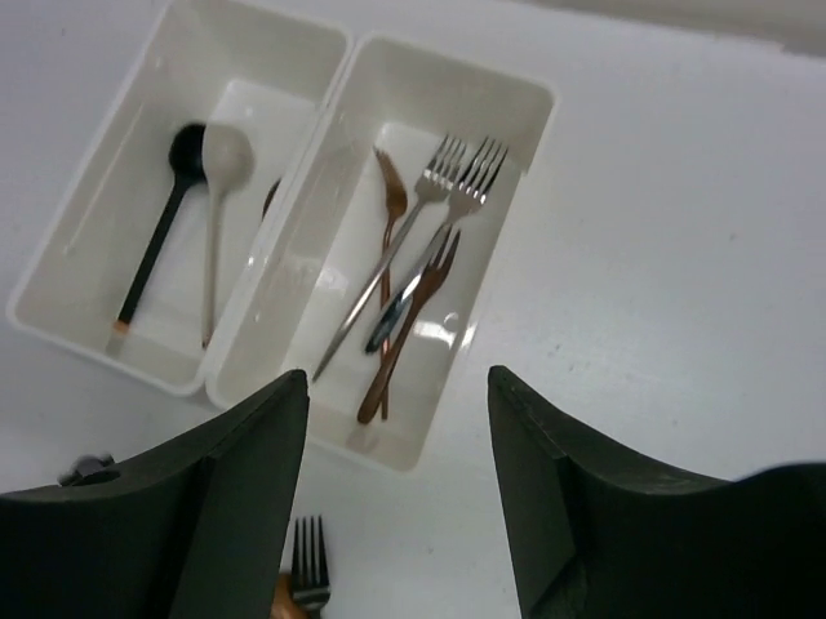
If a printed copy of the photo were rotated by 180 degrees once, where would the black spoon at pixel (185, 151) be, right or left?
right

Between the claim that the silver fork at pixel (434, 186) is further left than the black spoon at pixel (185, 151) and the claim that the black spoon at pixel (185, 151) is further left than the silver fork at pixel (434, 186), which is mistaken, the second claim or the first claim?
the first claim

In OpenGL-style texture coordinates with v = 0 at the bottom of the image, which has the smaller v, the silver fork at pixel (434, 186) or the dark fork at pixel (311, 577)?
the dark fork

